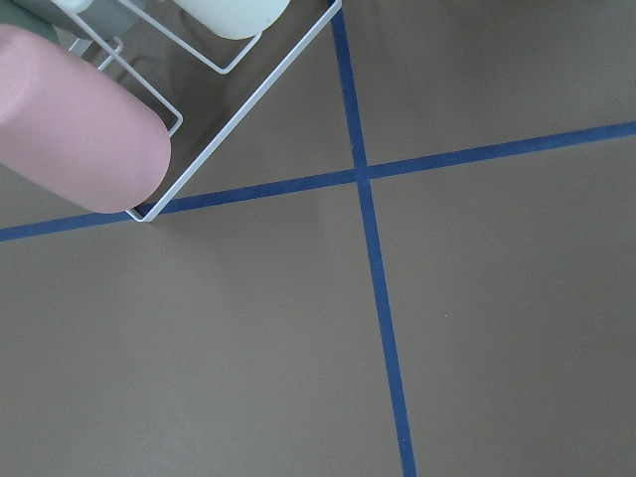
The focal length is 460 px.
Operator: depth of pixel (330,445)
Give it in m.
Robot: 0.357 meters
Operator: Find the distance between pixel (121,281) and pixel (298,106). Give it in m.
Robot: 0.195 meters
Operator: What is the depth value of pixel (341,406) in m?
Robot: 0.355 meters
